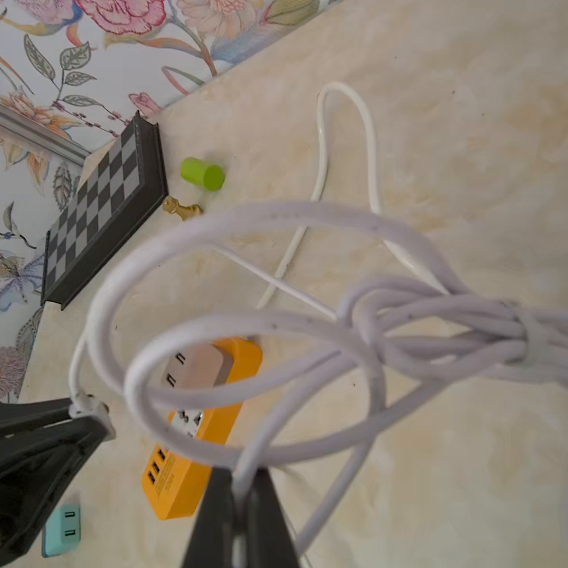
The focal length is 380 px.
Suppose the robot wants the orange power strip to leave its view as fast as possible. Should it rotate the camera left or right?
right
Which is nearer to bumping into the top border of the picture: the orange power strip or the green cylinder located at column 198, row 172?
the green cylinder
Want the orange power strip farther from the image centre? Push it from which side, left or right?
right
If you covered the half of the photo that does show the green cylinder located at column 198, row 172, which half would stay visible, right or left?
right
